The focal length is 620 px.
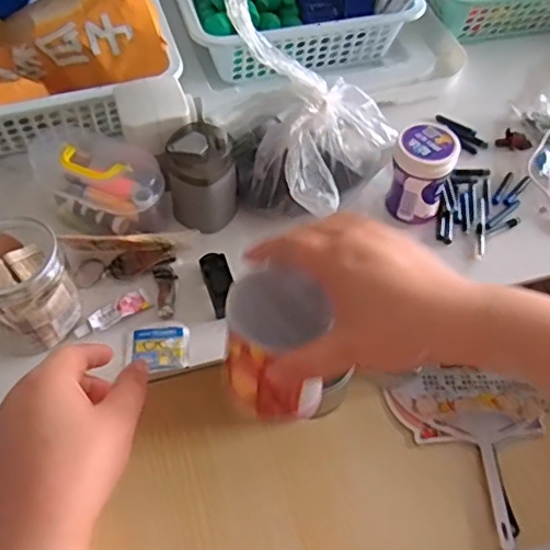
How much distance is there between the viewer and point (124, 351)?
497mm

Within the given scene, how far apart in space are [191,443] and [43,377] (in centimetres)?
30.2

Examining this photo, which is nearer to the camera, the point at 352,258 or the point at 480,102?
the point at 352,258

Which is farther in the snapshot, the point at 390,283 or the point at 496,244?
the point at 496,244

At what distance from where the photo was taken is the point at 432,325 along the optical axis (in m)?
0.335

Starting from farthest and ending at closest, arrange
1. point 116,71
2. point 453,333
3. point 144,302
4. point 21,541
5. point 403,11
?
point 403,11 > point 116,71 > point 144,302 > point 453,333 > point 21,541

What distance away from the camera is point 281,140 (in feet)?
1.738

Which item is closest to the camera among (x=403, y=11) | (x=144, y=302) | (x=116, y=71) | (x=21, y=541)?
(x=21, y=541)

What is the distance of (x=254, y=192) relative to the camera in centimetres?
55.1

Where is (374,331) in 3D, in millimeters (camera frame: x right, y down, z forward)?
(55, 31, 346)

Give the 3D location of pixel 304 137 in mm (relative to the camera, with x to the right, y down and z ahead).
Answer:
(25, -118, 527)

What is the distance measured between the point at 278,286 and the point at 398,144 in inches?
7.65

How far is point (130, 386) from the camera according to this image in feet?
1.194

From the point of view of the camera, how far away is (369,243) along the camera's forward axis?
0.363 m

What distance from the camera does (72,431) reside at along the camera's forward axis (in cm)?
32.2

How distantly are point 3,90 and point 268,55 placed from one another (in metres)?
0.250

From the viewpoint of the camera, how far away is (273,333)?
0.380m

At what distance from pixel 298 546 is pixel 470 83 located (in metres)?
0.536

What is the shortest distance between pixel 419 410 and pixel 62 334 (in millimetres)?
366

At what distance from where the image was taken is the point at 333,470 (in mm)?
626

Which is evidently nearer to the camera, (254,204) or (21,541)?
(21,541)

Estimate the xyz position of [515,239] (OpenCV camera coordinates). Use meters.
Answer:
(0.222, -0.033, 0.568)

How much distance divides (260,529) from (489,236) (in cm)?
34.7
